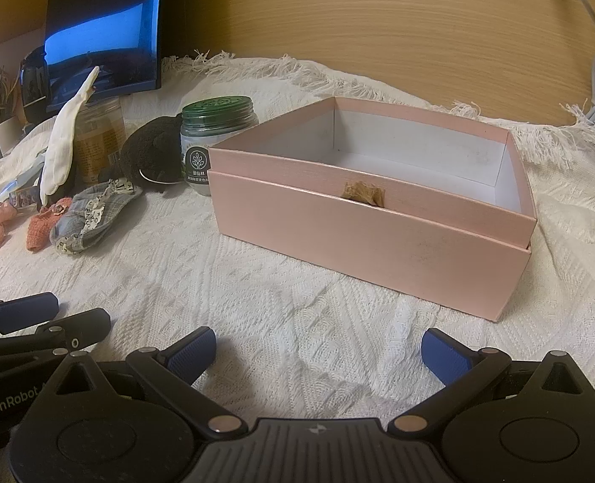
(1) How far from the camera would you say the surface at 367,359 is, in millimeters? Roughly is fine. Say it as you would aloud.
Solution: one hundred forty-one millimetres
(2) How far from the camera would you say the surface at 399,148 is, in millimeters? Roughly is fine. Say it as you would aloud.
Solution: three hundred seventeen millimetres
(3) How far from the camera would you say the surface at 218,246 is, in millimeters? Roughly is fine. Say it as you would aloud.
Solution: two hundred nineteen millimetres
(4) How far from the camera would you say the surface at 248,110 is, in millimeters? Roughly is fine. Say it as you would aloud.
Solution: two hundred fifty-eight millimetres
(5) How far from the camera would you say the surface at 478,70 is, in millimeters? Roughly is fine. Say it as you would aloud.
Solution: two hundred eighty-four millimetres
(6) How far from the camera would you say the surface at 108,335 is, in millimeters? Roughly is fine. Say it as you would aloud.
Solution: one hundred fifty-one millimetres
